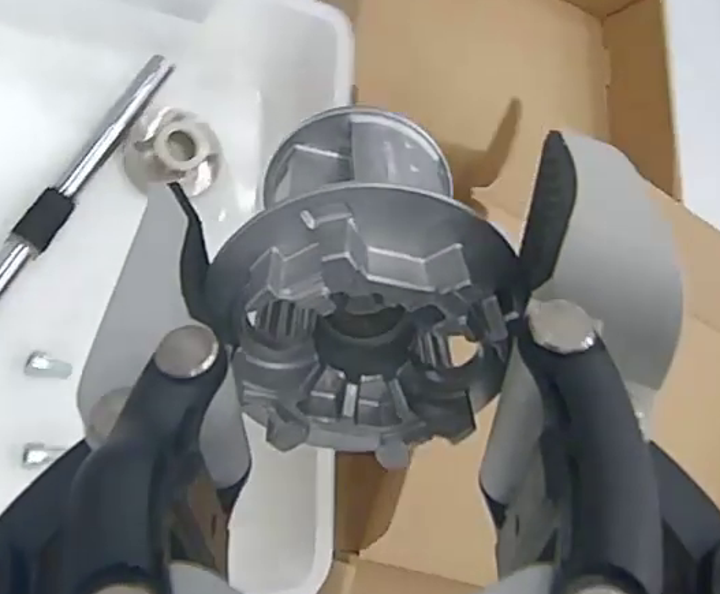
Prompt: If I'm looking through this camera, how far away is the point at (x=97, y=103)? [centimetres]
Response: 36.8 cm.

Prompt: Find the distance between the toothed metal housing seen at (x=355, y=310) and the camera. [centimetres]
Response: 11.9 cm.

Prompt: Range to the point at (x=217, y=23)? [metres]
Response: 0.357 m.

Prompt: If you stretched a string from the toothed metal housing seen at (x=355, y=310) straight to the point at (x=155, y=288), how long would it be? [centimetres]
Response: 3.4 cm.

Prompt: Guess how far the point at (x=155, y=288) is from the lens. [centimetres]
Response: 10.3 cm.

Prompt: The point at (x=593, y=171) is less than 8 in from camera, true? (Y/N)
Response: Y.

